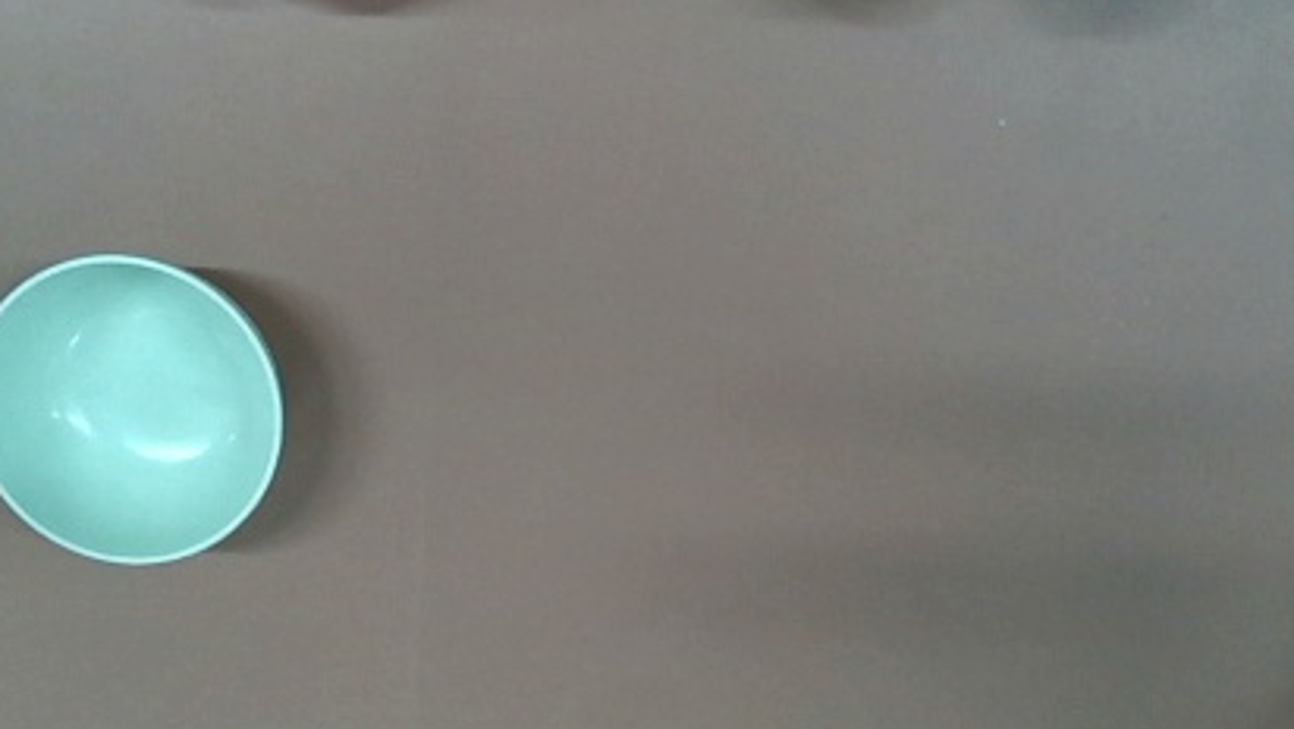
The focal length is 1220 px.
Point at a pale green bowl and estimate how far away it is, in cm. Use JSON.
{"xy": [124, 391], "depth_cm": 56.0}
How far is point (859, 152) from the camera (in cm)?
52.8
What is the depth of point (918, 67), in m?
0.520
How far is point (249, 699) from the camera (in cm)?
59.9
